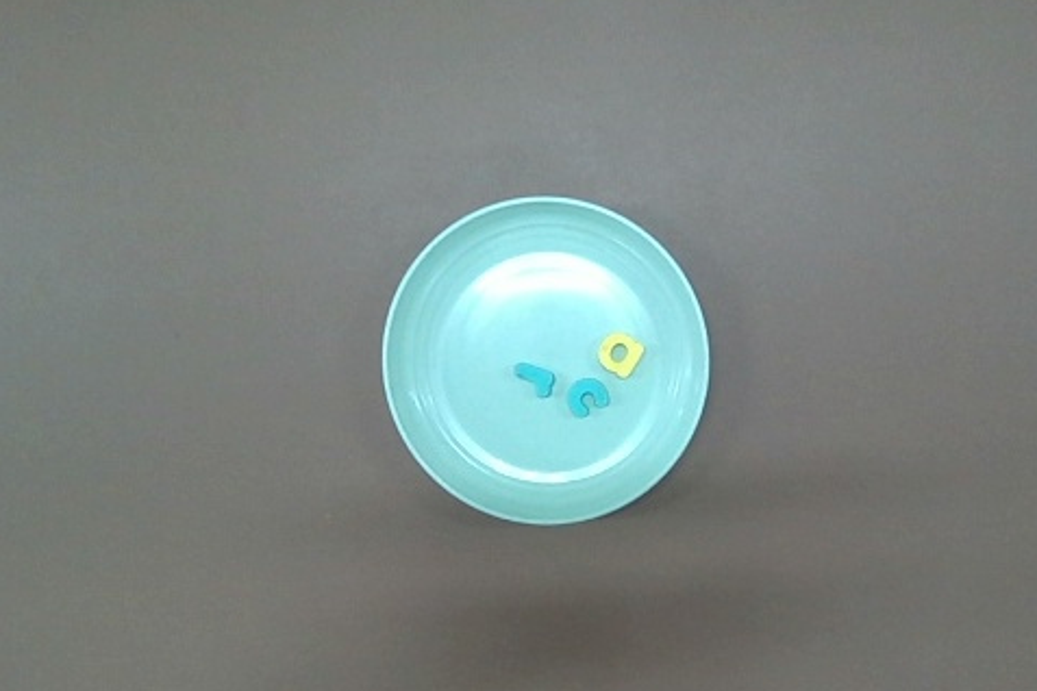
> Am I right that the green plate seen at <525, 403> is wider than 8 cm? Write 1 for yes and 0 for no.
1
